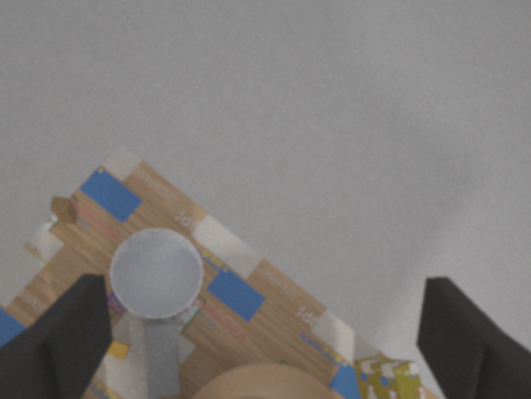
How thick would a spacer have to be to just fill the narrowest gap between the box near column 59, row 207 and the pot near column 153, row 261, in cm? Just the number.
6.3
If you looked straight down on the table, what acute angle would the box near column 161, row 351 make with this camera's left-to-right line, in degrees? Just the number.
86
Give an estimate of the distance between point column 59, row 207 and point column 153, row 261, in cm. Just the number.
12.4
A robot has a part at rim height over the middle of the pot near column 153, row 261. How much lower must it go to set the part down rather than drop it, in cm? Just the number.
4.0
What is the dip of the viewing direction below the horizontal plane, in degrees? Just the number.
68
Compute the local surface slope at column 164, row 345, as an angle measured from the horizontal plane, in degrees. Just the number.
0
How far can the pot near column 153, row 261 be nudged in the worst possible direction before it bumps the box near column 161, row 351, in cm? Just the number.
0.7
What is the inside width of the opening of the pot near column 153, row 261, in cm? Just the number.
9.8
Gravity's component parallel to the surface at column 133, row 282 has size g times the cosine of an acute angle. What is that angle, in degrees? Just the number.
90
